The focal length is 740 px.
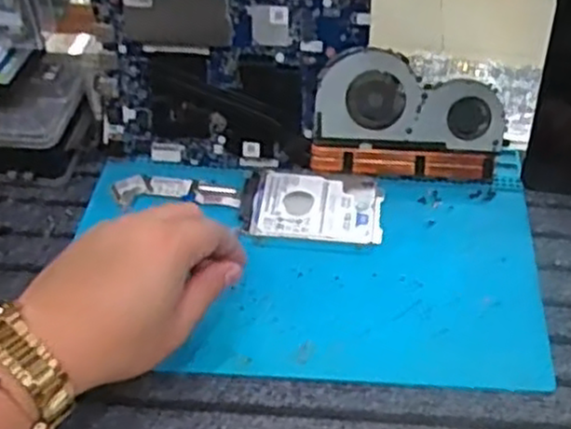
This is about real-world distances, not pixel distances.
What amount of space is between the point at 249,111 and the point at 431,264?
7.67 inches

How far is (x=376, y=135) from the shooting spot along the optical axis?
606mm

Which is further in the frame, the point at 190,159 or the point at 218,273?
the point at 190,159

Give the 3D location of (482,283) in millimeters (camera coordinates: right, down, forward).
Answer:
(148, 52, 535)

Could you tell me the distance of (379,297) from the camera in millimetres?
526

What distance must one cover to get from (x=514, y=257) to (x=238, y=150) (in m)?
0.24

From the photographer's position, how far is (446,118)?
23.42 inches

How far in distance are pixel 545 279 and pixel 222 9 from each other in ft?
1.05

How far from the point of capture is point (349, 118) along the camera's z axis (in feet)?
1.98

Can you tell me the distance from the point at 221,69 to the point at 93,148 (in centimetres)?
13.0

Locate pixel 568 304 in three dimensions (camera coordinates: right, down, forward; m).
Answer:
(0.208, 0.066, 0.514)

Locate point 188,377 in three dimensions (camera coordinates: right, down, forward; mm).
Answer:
(-61, 107, 484)

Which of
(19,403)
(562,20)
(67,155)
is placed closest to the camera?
(19,403)

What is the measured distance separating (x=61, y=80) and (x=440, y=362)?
0.38 m

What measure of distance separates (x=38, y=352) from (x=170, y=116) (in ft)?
0.90

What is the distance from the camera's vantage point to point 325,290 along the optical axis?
1.740ft

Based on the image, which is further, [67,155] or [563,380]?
[67,155]

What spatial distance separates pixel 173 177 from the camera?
628 mm

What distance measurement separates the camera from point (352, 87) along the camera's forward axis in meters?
0.59

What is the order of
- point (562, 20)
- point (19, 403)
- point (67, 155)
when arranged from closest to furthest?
point (19, 403)
point (562, 20)
point (67, 155)

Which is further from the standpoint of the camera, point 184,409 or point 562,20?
point 562,20

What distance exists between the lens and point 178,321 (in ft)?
1.45

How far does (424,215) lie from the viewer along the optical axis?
0.59 meters
